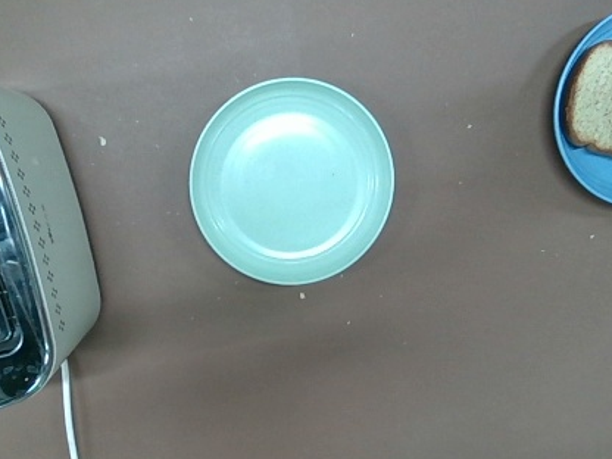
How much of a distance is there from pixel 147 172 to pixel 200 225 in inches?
3.04

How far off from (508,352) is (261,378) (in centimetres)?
27.1

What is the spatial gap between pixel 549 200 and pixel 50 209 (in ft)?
1.606

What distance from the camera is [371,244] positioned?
576 millimetres

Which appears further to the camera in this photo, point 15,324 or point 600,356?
point 600,356

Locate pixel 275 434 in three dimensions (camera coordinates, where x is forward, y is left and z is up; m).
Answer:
(0.612, 0.034, -0.226)

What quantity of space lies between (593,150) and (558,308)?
168 mm

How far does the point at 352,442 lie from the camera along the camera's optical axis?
0.625 meters

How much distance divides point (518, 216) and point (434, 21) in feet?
0.707

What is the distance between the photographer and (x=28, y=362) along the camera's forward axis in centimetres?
39.1

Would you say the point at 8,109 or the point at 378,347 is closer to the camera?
the point at 8,109

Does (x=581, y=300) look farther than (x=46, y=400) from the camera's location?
Yes

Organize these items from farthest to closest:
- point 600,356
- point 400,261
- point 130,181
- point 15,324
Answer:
1. point 600,356
2. point 400,261
3. point 130,181
4. point 15,324

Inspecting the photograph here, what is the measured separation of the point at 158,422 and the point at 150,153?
0.287 m

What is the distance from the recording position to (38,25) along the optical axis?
0.530 metres

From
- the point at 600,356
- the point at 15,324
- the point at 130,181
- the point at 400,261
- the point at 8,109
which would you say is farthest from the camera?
the point at 600,356

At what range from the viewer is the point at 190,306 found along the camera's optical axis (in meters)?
0.582

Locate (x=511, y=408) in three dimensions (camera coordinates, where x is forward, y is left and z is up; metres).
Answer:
(0.644, -0.227, -0.200)

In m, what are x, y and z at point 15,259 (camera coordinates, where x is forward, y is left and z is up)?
(0.380, 0.203, -0.021)

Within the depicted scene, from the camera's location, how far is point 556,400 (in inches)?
25.60

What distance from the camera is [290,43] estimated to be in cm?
56.4

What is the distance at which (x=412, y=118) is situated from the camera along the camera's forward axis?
0.590 m

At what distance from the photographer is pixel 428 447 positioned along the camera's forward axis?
63.8 centimetres
